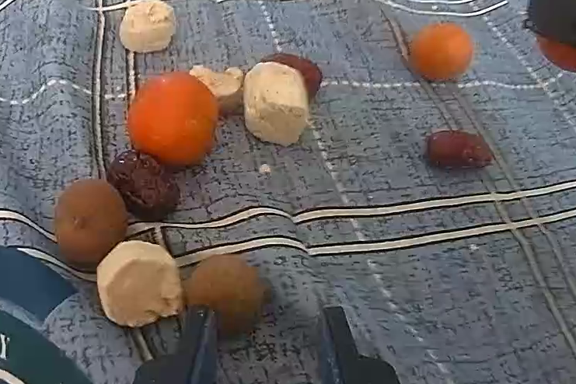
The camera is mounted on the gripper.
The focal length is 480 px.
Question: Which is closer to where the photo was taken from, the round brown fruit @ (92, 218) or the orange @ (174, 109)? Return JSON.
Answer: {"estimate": "round brown fruit"}

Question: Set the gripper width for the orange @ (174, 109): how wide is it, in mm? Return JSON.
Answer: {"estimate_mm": 31}

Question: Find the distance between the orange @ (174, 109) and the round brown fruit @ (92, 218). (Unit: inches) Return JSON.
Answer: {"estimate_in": 1.8}

